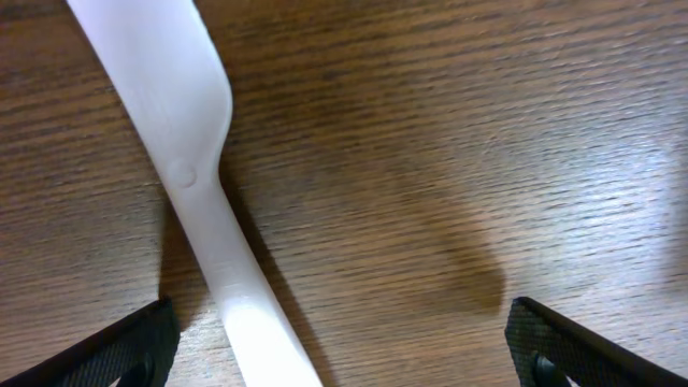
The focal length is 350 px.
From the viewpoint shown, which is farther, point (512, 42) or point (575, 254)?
point (575, 254)

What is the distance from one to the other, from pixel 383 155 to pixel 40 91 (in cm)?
7.4

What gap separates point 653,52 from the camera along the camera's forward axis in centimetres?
7.3

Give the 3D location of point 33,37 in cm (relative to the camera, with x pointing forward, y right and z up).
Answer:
(6.8, -6.1, 3.1)

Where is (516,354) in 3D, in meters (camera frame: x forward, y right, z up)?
(0.091, 0.045, -0.042)

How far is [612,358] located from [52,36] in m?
0.122

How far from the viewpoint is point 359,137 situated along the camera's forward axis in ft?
0.257

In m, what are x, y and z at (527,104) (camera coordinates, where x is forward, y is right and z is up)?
(0.076, 0.040, 0.020)

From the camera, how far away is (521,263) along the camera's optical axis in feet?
0.305

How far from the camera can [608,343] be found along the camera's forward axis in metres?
0.067

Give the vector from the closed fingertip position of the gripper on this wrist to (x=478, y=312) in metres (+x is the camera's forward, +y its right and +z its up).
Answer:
(0.004, 0.039, 0.000)

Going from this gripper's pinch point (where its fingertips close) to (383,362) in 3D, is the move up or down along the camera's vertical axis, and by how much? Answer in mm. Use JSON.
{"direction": "down", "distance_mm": 17}

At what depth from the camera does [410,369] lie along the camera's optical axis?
0.351 ft

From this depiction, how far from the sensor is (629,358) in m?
0.062

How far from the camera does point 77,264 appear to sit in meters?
0.089

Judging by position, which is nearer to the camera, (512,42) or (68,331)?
(512,42)

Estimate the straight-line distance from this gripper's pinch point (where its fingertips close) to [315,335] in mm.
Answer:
12

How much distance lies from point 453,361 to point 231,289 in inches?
2.75

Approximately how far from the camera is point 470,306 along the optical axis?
9.8 cm

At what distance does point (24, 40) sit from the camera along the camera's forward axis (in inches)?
2.69

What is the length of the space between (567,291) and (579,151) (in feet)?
0.136

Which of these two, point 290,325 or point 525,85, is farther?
point 290,325

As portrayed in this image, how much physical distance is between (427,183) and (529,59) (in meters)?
0.034

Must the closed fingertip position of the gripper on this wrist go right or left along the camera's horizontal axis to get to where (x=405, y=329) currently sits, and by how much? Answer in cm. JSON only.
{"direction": "right", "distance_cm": 1.9}

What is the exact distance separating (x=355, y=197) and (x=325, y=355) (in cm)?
5.2
